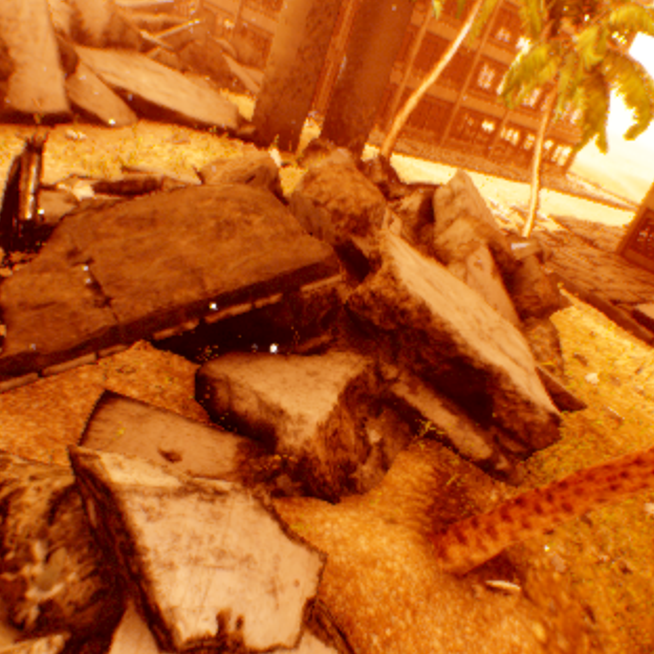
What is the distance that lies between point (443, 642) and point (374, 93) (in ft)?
67.8

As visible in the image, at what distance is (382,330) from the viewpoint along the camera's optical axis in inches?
332

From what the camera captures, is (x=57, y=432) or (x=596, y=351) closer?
(x=57, y=432)

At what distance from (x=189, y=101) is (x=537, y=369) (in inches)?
597

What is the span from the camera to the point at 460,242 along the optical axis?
44.7 ft

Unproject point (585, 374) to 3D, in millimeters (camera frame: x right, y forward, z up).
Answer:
(5376, 13834, -1038)

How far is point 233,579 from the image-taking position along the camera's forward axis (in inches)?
175

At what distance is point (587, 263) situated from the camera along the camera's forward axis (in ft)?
92.6

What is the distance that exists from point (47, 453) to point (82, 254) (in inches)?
95.0

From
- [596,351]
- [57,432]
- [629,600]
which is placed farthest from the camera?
[596,351]

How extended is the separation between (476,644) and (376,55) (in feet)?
67.1

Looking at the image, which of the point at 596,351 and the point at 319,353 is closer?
the point at 319,353

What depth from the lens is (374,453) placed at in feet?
25.2

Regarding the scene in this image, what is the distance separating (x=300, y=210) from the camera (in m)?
10.6

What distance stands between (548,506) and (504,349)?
3252mm

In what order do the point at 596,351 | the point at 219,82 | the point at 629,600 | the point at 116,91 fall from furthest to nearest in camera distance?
the point at 219,82, the point at 116,91, the point at 596,351, the point at 629,600

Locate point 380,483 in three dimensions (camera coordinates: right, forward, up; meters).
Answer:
(0.61, 7.48, -1.80)

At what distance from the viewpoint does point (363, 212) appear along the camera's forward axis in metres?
10.4

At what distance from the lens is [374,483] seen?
742cm

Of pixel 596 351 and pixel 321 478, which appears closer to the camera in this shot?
pixel 321 478

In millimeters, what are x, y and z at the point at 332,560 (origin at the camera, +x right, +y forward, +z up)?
(50, 6115, -2213)

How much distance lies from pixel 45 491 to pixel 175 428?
6.73 feet

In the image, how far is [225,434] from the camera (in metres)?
7.10
